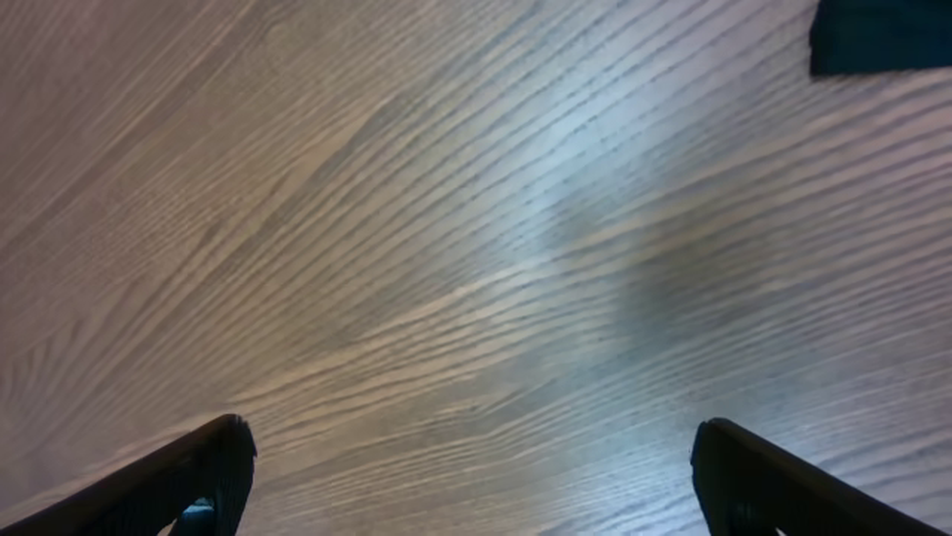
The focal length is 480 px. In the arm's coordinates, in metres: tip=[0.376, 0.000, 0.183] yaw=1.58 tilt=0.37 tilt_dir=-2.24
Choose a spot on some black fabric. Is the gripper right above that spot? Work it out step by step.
Black fabric: pixel (873, 36)
Spot straight below the gripper: (570, 263)
Error right in the picture: about 0.128 m
Error up in the picture: about 0.111 m
Picture right, in the arm's axes = (cos(yaw), sin(yaw)) = (cos(1.58), sin(1.58)) = (-0.009, 1.000)
Picture up, in the arm's axes = (-sin(yaw), cos(yaw)) = (-1.000, -0.009)
Move = error right * picture right + error up * picture up = 0.128 * (-0.009, 1.000) + 0.111 * (-1.000, -0.009) = (-0.112, 0.127) m
Goal = tip + move = (0.376, 0.000) + (-0.112, 0.127) = (0.264, 0.127) m
Distance to move = sqrt((-0.112)^2 + 0.127^2) = 0.169 m
Lined up (within 0.02 m)? 0.169 >= 0.02, so no
